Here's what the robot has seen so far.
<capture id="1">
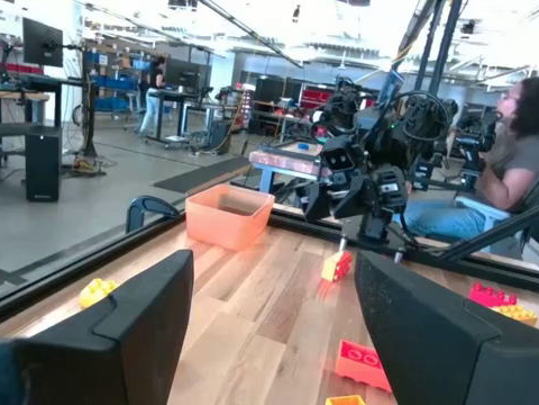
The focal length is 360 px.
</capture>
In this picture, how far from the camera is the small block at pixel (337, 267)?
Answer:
593 millimeters.
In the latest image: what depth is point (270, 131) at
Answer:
5013 millimeters.
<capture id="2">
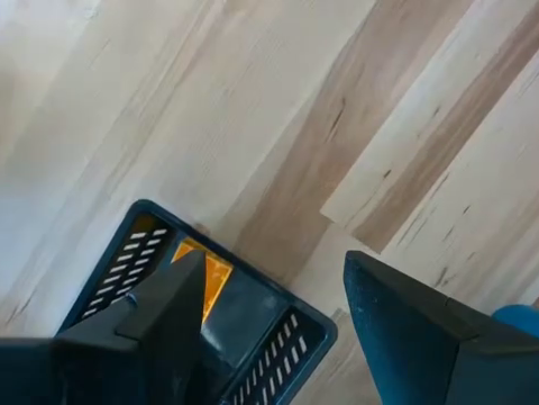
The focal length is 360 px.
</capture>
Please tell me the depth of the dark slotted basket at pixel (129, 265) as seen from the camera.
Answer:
195 millimeters.
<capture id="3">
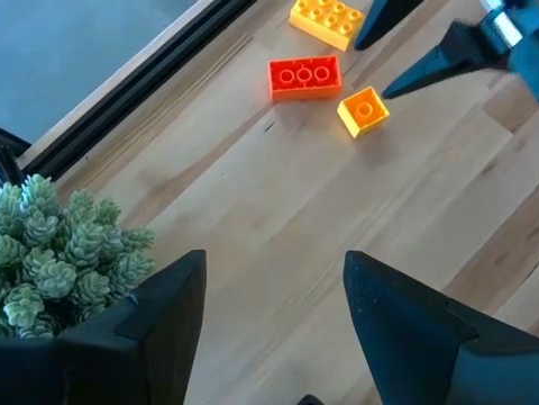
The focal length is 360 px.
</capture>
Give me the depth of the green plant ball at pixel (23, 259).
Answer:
201 millimeters.
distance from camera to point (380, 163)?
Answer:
344 millimeters.
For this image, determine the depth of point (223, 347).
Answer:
310 millimeters.
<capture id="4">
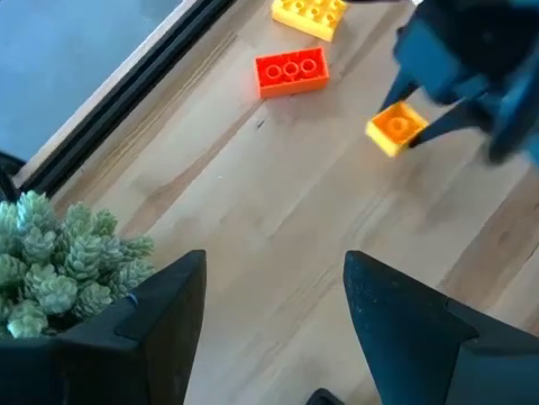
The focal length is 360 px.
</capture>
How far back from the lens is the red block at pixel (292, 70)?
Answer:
343 millimeters.
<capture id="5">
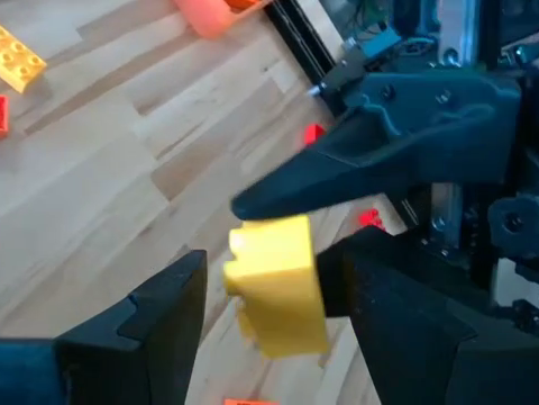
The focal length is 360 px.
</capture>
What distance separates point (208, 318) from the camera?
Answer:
402 millimeters.
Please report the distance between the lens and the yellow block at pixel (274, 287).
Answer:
92 millimeters.
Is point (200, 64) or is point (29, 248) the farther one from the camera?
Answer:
Point (200, 64).
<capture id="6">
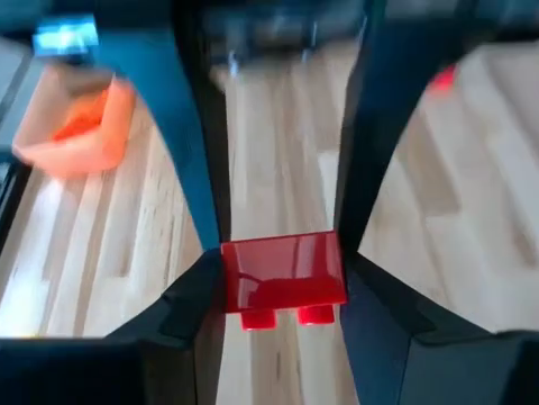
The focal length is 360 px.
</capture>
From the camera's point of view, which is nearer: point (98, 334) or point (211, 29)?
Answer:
Point (211, 29).
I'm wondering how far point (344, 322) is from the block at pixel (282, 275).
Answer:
19 millimeters.
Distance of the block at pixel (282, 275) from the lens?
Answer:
94 millimeters.
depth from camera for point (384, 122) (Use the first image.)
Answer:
585 millimeters.
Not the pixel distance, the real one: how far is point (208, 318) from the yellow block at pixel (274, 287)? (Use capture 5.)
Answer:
336 millimeters.
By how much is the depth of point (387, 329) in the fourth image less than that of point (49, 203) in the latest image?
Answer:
386 millimeters.
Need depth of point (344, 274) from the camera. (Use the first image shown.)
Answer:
614 millimeters.
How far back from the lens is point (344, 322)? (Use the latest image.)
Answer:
93 millimeters.
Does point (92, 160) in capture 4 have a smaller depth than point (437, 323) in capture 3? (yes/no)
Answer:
No.
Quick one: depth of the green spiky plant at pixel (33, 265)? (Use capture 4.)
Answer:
206 millimeters.
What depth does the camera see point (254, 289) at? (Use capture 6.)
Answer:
93 millimeters.
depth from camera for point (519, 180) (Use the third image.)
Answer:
342 millimeters.
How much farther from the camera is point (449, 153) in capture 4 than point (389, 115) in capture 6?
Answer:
242 millimeters.
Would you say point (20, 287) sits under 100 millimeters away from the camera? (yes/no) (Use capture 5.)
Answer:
No.
